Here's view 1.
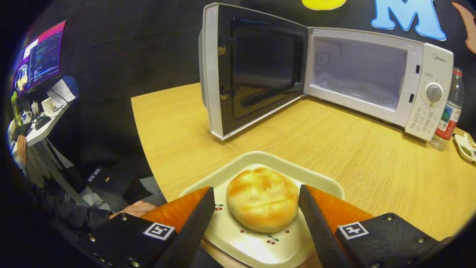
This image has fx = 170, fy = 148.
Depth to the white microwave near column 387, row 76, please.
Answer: 282 mm
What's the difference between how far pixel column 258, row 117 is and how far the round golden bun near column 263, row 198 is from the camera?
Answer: 199 mm
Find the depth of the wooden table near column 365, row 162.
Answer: 214 mm
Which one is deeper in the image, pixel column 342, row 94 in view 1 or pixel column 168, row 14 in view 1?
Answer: pixel column 168, row 14 in view 1
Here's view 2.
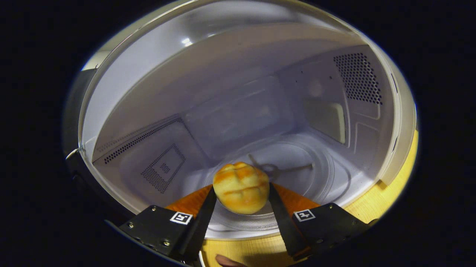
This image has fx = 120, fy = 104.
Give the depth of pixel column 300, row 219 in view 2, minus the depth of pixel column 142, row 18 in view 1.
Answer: -503 mm
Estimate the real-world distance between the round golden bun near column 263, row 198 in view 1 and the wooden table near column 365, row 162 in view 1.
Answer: 197 mm
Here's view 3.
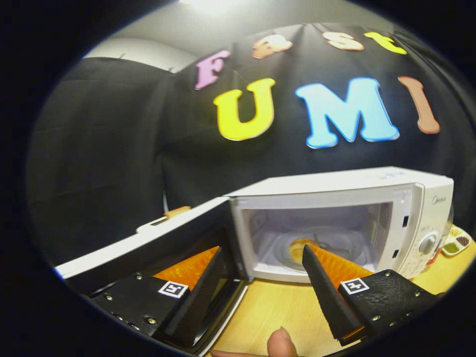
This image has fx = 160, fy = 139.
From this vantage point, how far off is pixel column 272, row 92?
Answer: 573 mm
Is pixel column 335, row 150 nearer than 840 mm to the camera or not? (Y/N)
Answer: Y
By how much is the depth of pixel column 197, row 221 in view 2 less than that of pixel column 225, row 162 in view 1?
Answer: 175 mm
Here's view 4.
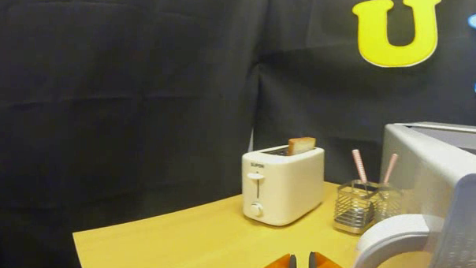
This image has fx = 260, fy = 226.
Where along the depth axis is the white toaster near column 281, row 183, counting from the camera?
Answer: 478 mm
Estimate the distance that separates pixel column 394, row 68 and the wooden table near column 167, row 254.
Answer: 783 mm
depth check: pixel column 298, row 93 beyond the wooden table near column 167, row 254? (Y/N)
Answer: Y
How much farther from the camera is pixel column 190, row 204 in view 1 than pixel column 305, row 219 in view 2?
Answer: 61 mm
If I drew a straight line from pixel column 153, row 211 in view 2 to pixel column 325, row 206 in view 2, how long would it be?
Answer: 136 mm
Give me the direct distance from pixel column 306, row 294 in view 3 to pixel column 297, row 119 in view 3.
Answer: 608 mm
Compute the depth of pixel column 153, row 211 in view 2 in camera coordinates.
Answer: 59 mm
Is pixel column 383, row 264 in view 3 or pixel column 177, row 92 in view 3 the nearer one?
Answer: pixel column 383, row 264 in view 3
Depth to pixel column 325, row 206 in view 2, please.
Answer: 63 mm
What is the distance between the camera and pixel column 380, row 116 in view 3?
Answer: 350 mm
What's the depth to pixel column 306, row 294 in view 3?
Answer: 211 mm
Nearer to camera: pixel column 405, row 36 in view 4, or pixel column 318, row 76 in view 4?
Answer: pixel column 405, row 36 in view 4
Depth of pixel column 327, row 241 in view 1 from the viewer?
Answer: 64 mm
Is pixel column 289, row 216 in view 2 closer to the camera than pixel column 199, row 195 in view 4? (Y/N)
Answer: Y
